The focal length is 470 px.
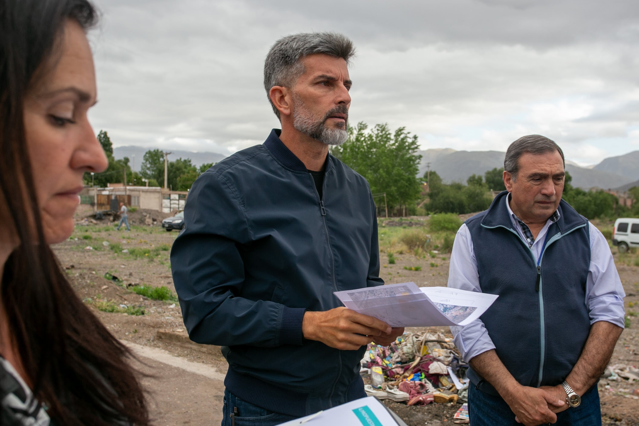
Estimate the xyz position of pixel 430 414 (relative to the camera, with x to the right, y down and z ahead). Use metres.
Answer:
(1.11, 2.01, 4.65)

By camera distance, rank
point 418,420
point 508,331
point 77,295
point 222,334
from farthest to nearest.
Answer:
point 418,420 > point 508,331 > point 222,334 > point 77,295

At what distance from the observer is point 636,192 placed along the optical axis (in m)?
53.6

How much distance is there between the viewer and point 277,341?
1.83m

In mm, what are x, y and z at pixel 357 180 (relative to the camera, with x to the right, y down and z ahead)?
(198, -171, 2465)

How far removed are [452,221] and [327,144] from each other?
2528cm

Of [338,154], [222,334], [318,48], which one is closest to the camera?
[222,334]

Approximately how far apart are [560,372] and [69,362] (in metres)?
2.49

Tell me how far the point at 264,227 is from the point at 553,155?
1999 millimetres

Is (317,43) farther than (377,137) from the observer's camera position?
No

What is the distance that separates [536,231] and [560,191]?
11.8 inches

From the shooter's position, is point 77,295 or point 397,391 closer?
point 77,295

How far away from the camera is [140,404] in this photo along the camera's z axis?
1.21m

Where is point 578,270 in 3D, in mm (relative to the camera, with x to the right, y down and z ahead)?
(1478, 328, 2664)

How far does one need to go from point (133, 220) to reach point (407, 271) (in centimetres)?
2622

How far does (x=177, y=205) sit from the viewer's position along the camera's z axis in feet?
164

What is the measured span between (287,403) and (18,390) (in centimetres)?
123

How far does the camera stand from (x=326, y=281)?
2.02 metres

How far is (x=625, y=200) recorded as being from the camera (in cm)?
5919

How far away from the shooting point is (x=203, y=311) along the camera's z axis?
6.03 ft

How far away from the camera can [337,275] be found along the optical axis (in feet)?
6.77

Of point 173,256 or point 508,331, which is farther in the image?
point 508,331

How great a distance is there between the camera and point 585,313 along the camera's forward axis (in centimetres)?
264
